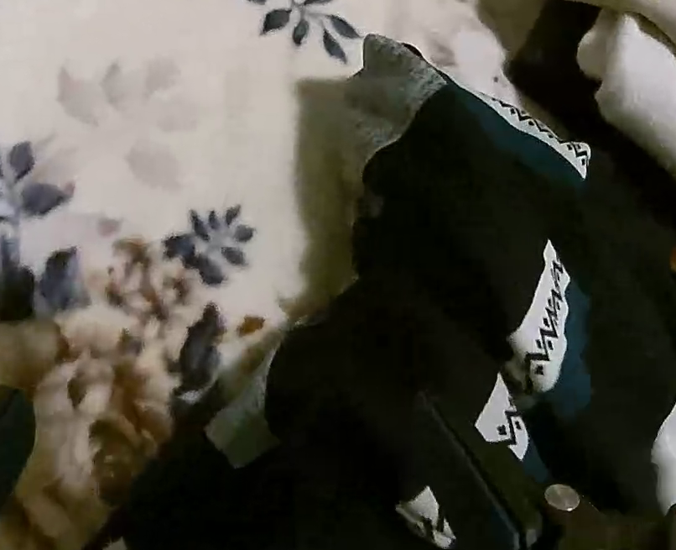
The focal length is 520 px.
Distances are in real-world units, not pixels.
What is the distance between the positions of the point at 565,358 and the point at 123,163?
19.8cm

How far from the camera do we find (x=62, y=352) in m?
0.172

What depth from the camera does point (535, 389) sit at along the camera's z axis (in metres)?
0.180

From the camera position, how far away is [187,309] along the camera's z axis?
0.194 metres

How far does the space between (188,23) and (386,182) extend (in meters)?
0.131

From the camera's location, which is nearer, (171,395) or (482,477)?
(482,477)

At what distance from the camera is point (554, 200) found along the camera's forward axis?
0.214m

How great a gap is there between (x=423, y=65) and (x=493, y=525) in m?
0.181

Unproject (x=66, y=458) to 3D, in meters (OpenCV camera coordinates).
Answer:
(-0.095, 0.069, 0.160)

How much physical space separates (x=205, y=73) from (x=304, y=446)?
0.562 feet

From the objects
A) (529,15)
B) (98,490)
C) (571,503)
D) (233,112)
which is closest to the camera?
(571,503)

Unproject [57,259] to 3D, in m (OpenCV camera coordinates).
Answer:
(-0.109, -0.005, 0.180)

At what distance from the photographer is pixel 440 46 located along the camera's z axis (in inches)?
10.87

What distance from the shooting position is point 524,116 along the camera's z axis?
232mm

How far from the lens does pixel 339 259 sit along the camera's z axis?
0.726 feet

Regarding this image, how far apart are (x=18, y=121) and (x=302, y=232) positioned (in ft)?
0.445

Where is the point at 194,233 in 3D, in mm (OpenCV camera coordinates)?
(-58, -17, 203)

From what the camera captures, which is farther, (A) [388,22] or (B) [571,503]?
(A) [388,22]

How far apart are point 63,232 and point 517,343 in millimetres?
177

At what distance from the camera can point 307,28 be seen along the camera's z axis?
0.251 meters

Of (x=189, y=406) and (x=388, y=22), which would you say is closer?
(x=189, y=406)

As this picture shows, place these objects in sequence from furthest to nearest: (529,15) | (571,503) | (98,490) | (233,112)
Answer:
(529,15) > (233,112) > (98,490) > (571,503)

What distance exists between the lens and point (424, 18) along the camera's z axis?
11.06 inches
